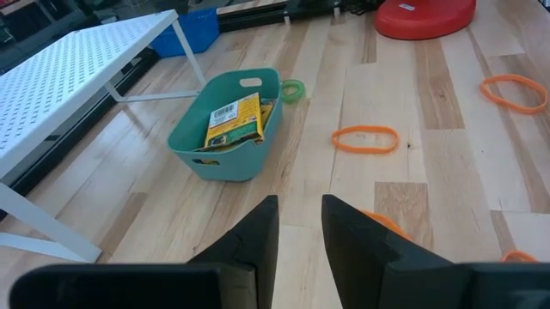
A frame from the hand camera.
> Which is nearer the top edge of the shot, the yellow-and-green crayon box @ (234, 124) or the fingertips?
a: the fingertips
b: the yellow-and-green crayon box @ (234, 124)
b
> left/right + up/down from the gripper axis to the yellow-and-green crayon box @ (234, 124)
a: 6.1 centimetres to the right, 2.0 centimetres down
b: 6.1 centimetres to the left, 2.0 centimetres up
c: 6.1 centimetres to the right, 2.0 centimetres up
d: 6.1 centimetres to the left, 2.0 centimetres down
d
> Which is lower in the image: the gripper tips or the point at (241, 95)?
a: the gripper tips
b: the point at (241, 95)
a
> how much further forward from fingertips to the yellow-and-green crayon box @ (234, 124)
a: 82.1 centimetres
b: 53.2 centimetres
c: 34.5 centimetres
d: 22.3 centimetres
d
